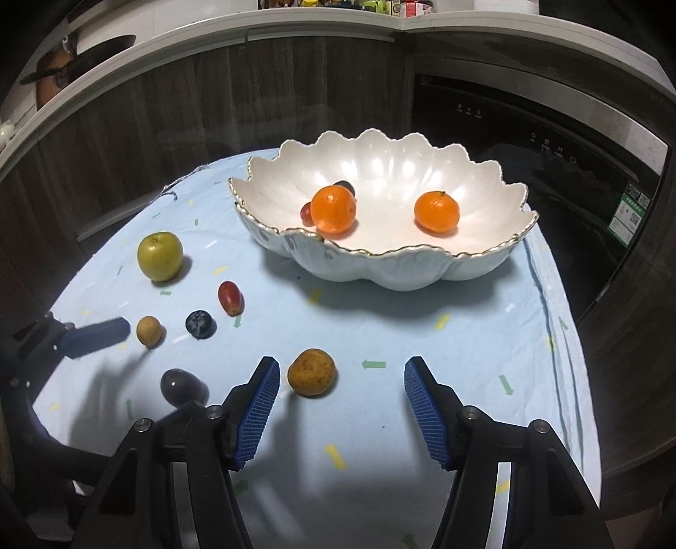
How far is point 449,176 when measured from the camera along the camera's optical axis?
27.8 centimetres

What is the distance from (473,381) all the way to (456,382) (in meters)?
0.013

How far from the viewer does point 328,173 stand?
31.1 cm

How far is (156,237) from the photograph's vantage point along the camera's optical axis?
7.60 inches

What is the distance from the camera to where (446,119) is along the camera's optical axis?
450 millimetres

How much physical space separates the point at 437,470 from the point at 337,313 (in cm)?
12.4

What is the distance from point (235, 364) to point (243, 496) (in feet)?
0.279

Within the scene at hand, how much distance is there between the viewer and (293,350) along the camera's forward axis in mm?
164

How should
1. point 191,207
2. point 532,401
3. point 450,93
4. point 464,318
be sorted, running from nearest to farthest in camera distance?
point 532,401 < point 464,318 < point 191,207 < point 450,93

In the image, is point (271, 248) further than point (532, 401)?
Yes

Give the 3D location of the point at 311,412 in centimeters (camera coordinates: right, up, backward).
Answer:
(-1.7, -6.9, -13.5)

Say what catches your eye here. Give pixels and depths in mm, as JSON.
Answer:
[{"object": "brown round fruit", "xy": [311, 370], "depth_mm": 134}, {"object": "light blue table", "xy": [464, 337], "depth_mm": 164}]

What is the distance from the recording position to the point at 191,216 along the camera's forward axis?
0.952 ft

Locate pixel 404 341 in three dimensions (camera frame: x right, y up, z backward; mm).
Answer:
(42, -34, -166)

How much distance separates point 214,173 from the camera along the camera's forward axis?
1.255 feet

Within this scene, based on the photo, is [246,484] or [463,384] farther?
[463,384]

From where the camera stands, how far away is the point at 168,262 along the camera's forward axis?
19.5cm

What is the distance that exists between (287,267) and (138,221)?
27.3cm
